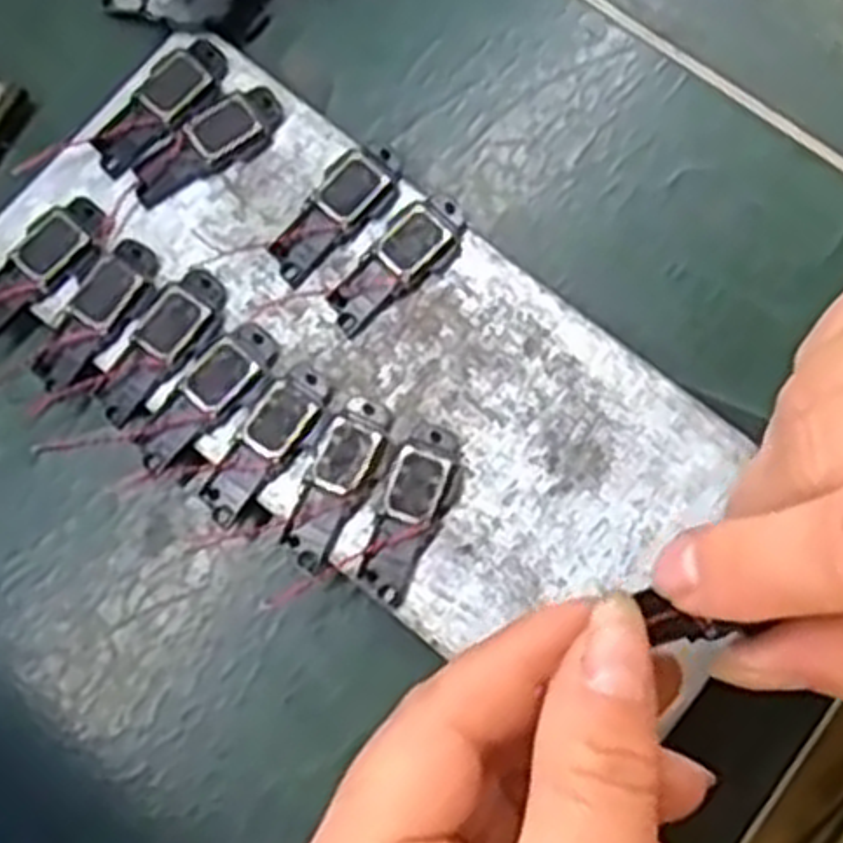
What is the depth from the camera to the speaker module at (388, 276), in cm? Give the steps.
Opposite edges: (331, 306), (458, 211)
True size across the line of sight ≈ 3.7 cm
Size in the image = √((458 − 331)² + (306 − 211)²) = 159 px
Focal length ≈ 1230 px
Depth = focal length × true size / size in the image = 1230 × 3.7 / 159 = 28.6 cm
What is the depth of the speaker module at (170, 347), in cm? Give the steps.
Opposite edges: (218, 279), (101, 402)
True size across the line of sight ≈ 3.9 cm
Size in the image = √((218 − 101)² + (402 − 279)²) = 170 px
Depth = focal length × true size / size in the image = 1230 × 3.9 / 170 = 28.2 cm
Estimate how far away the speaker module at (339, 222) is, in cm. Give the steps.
Opposite edges: (276, 259), (392, 157)
True size across the line of sight ≈ 3.7 cm
Size in the image = √((392 − 276)² + (259 − 157)²) = 154 px
Depth = focal length × true size / size in the image = 1230 × 3.7 / 154 = 29.6 cm
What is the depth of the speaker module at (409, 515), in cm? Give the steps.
Opposite edges: (443, 428), (378, 598)
True size across the line of sight ≈ 4.0 cm
Size in the image = √((443 − 378)² + (598 − 428)²) = 182 px
Depth = focal length × true size / size in the image = 1230 × 4.0 / 182 = 27.0 cm
